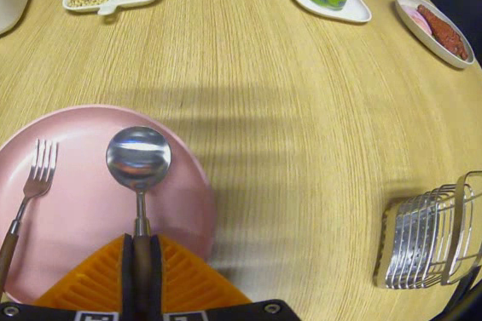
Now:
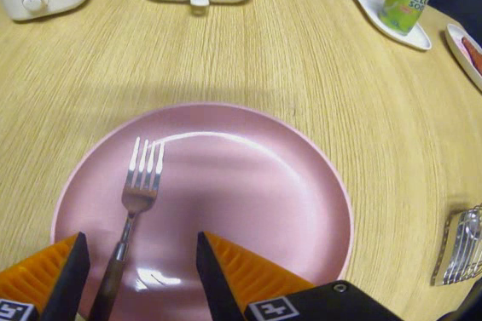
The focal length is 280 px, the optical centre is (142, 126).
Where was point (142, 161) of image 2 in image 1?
[40, 158]
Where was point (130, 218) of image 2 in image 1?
[25, 202]
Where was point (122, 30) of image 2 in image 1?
[43, 45]
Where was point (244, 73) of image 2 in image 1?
[138, 73]
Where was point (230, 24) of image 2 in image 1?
[137, 26]
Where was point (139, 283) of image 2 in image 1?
[39, 257]
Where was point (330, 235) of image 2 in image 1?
[202, 221]
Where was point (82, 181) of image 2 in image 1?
out of view
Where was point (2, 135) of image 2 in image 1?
out of view
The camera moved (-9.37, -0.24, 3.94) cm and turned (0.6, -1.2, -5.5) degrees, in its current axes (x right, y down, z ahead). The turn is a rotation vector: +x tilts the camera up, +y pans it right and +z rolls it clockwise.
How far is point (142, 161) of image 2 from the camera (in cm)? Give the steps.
Same point in image 1: (40, 158)
Lens distortion: too large to triangulate
Estimated depth: about 21.1 cm
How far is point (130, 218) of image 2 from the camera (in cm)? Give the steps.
Same point in image 1: (25, 202)
Lens distortion: too large to triangulate
Estimated depth: about 18.2 cm
